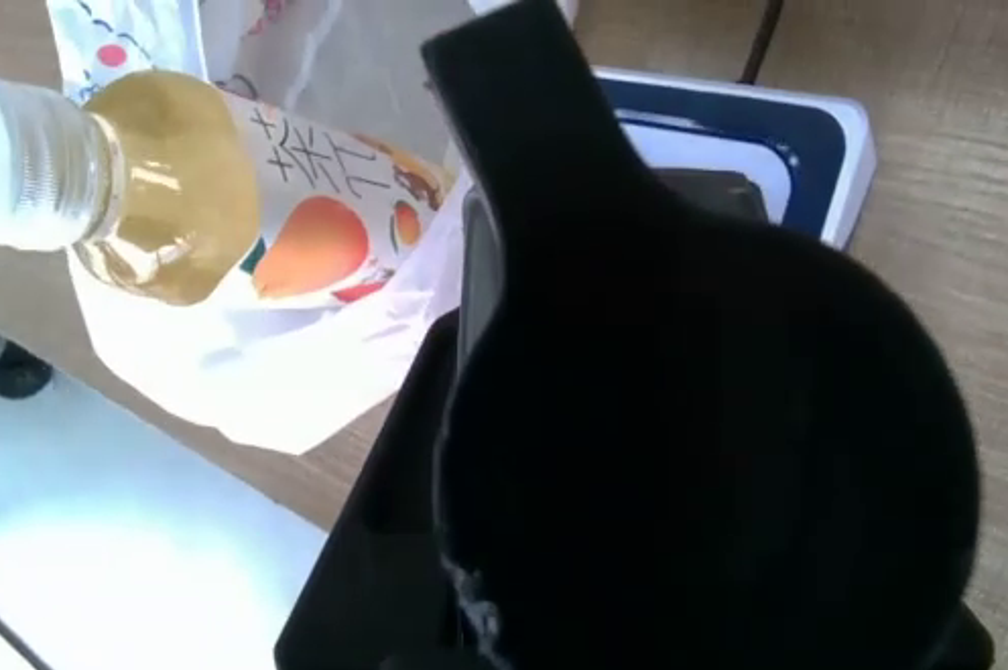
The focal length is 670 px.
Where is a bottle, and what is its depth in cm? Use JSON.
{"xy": [214, 202], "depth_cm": 18.6}
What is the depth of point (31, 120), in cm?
15.4
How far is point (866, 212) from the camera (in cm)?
22.0
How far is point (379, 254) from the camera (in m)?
0.24
